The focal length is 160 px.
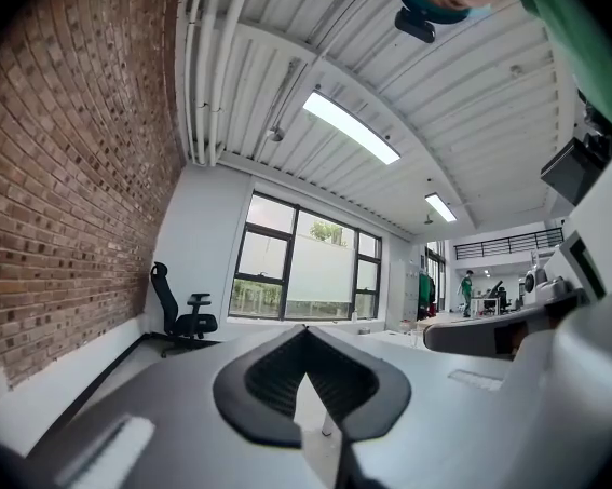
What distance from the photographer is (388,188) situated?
8.829ft

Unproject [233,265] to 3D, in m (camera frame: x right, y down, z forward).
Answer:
(-1.031, 0.292, 2.187)

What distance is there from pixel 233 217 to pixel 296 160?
1.30 metres

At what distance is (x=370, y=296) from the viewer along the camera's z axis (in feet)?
12.85

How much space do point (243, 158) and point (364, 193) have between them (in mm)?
2266

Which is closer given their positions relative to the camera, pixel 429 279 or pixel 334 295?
pixel 334 295

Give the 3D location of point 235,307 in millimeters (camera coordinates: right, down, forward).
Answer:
(-1115, 1000, 2363)

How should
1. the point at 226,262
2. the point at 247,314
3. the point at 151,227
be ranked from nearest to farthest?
1. the point at 151,227
2. the point at 226,262
3. the point at 247,314

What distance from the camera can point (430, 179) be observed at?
7.196 feet

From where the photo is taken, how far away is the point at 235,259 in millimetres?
2209

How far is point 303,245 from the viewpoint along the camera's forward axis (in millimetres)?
3146

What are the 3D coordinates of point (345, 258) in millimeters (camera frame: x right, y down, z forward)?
(913, 320, 3650)

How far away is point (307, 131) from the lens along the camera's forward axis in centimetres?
180.7

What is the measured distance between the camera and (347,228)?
382.1 cm

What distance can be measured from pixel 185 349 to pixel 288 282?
1.88 m

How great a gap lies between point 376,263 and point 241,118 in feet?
13.72

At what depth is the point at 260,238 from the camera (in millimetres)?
2732

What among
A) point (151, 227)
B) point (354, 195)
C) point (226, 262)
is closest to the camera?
point (151, 227)

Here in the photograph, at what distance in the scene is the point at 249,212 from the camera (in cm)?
269.2

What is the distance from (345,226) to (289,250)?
160.1 cm

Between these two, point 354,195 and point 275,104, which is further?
point 354,195

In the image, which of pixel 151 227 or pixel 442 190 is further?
pixel 442 190

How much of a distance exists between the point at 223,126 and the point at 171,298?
2.28 m
